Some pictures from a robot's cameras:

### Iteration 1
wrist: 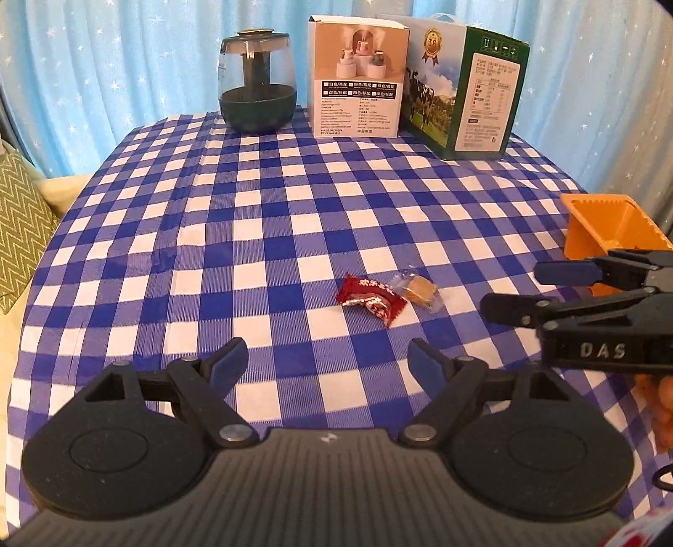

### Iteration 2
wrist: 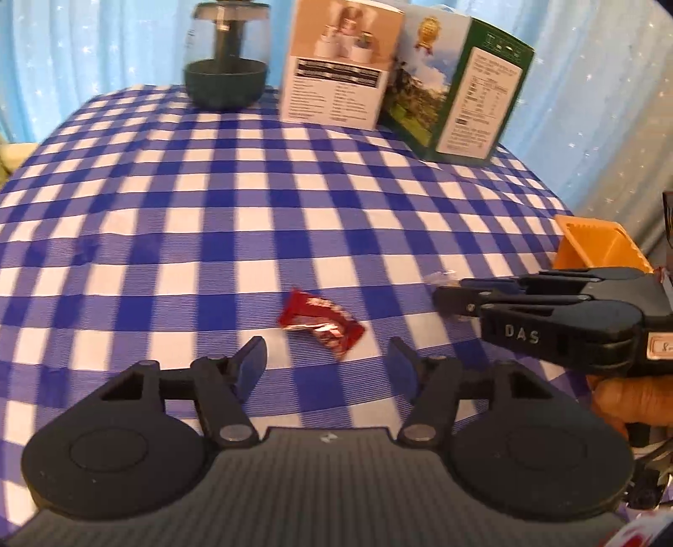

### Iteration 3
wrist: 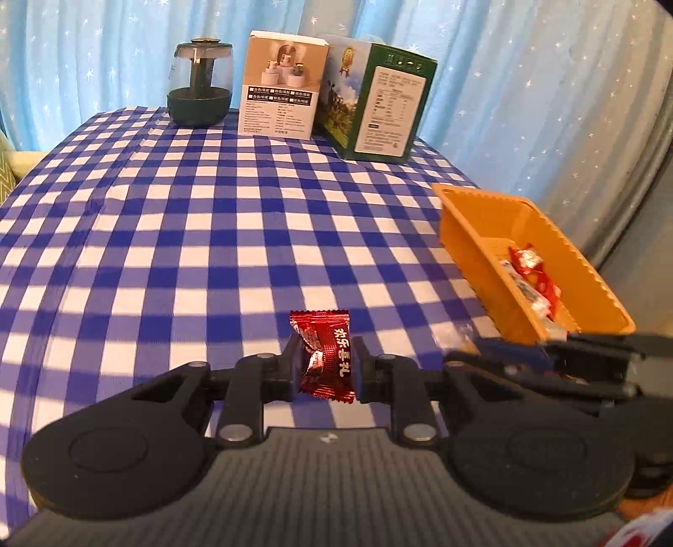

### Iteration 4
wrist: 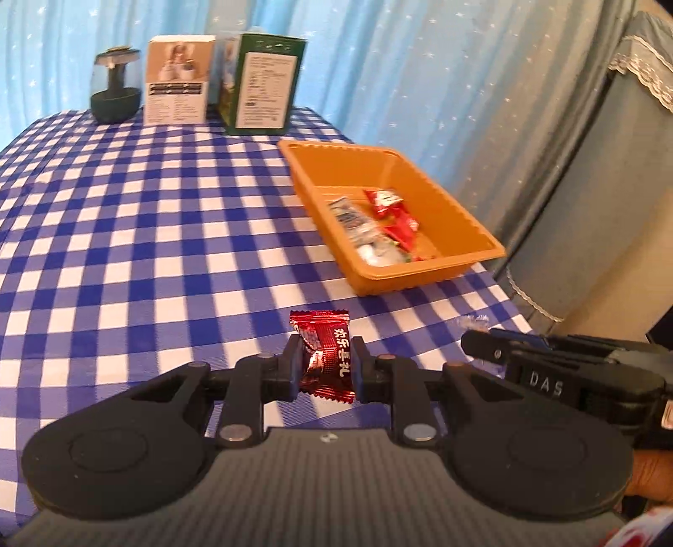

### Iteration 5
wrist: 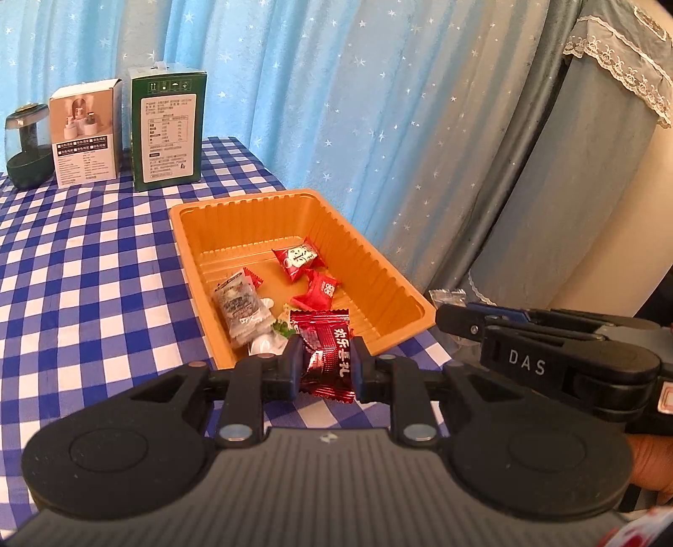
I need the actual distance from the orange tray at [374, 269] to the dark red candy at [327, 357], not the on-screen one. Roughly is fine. 22 cm.
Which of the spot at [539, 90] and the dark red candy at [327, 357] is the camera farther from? The spot at [539, 90].
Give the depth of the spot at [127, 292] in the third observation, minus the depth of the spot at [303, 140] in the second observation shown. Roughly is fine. -12 cm.
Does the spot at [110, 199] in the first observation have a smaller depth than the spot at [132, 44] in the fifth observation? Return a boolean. True
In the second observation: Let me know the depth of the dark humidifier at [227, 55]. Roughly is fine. 34 cm.
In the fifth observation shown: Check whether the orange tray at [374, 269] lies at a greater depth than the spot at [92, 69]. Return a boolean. False
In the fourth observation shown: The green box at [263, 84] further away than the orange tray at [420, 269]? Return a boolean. True
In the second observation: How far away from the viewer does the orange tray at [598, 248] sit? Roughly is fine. 29 cm.
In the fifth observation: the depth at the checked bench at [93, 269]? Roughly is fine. 32 cm.
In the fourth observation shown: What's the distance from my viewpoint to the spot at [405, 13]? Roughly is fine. 65 cm.
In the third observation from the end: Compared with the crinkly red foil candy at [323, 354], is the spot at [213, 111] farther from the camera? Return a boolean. True
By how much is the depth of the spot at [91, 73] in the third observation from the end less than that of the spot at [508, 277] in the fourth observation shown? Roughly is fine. 57 cm.
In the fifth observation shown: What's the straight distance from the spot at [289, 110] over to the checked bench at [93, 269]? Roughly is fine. 67 cm.
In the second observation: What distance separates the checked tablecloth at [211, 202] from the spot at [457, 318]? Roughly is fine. 21 cm.
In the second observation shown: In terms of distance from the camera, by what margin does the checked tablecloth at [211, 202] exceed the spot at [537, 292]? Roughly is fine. 7 cm.
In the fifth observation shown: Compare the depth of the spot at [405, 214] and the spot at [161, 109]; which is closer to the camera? The spot at [161, 109].
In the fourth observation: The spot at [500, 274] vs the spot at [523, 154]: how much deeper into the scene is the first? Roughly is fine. 29 cm.
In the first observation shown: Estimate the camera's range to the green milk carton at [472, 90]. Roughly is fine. 33 cm.
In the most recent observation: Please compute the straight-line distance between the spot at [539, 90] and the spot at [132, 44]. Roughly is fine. 122 cm.
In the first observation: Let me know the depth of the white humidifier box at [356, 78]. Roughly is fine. 38 cm.
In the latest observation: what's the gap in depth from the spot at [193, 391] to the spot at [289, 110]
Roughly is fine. 71 cm.
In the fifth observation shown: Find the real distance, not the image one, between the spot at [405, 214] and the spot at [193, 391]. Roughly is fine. 120 cm.
